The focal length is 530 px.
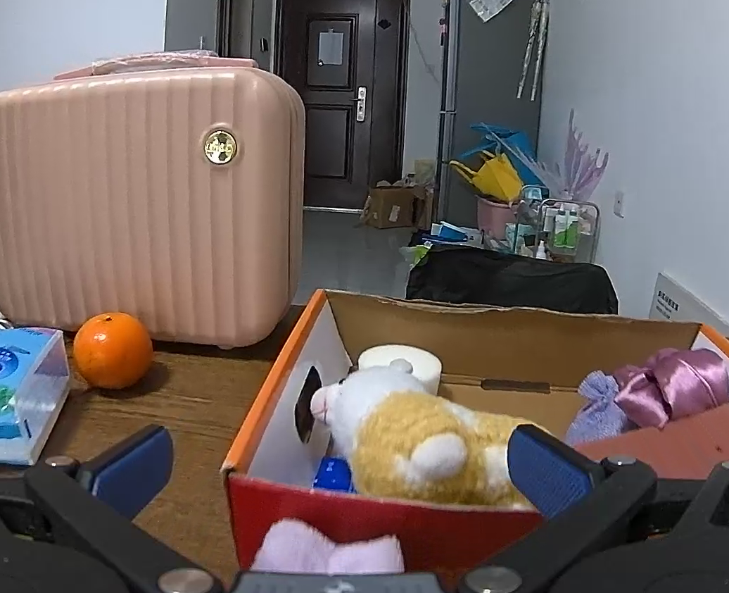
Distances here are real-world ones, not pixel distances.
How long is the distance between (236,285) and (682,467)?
0.337 m

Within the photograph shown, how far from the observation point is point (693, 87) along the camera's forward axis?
116.5cm

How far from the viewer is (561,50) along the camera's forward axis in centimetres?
233.8

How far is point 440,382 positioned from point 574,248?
1.586 metres

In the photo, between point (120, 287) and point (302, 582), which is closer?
point (302, 582)

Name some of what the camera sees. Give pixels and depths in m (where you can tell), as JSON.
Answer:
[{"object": "white foam cylinder", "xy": [402, 366]}, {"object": "pink hard case", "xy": [138, 203], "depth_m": 0.387}, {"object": "lilac sachet", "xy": [599, 400], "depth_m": 0.352}, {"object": "orange-rimmed cardboard box", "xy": [514, 315], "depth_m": 0.395}, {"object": "purple satin pouch", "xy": [673, 386], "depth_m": 0.247}, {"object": "pale pink soft cloth", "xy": [328, 548], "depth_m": 0.180}]

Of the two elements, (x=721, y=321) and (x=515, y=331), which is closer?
(x=515, y=331)

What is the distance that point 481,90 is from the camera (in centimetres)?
272.7

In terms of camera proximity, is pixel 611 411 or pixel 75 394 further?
pixel 75 394

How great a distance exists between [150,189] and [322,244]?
3.379 metres

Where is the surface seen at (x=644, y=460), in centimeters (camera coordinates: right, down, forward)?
(14.2, 8.2, 23.1)

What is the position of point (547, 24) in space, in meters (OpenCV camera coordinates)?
(1.030, -1.511, 2.532)

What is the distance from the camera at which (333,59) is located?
433.0 centimetres

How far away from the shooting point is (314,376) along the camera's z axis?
331mm

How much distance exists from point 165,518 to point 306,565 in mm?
127

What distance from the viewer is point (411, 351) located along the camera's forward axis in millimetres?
392

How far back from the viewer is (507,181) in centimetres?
248.1

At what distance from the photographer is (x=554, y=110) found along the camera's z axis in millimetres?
2479
